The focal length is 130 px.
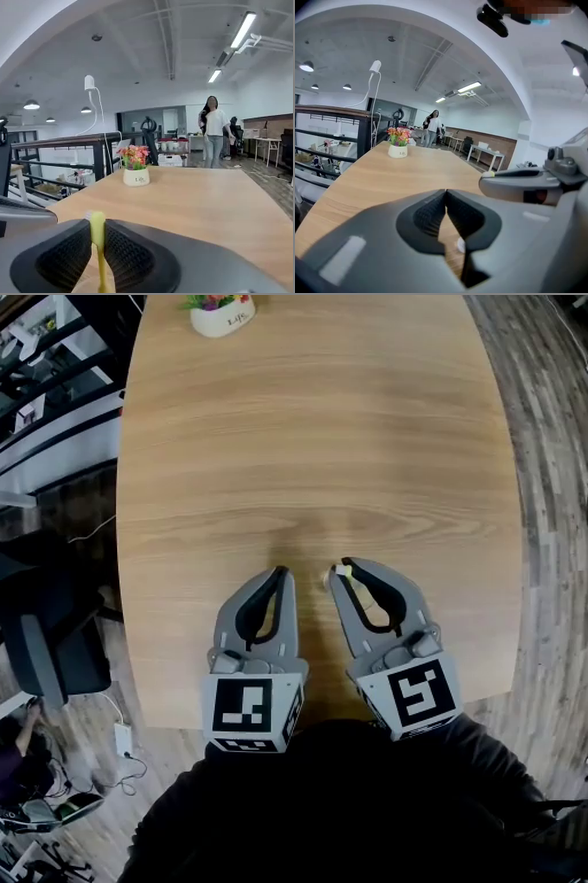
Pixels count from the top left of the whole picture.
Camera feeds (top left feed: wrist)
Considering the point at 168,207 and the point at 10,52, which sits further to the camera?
the point at 10,52

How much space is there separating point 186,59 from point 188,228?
517.7 centimetres

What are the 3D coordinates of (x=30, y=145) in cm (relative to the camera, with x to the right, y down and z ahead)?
(-112.8, -2.2, 95.7)

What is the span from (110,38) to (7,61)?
8.262ft

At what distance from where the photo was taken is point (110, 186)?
1.961ft

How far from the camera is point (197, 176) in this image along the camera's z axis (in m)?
0.746

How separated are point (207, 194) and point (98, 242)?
0.544 meters

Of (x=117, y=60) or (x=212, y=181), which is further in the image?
(x=117, y=60)

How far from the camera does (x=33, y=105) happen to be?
295.2 cm

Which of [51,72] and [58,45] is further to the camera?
[51,72]

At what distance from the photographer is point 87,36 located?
234.2 centimetres

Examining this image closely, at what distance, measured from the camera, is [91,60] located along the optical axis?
10.702 feet

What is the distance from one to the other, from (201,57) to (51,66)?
476.5 cm

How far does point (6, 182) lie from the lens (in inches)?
17.03

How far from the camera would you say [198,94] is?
17.942 ft

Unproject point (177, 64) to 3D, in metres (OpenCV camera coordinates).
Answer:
(1.222, -2.796, 4.376)

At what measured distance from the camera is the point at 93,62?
341.6cm
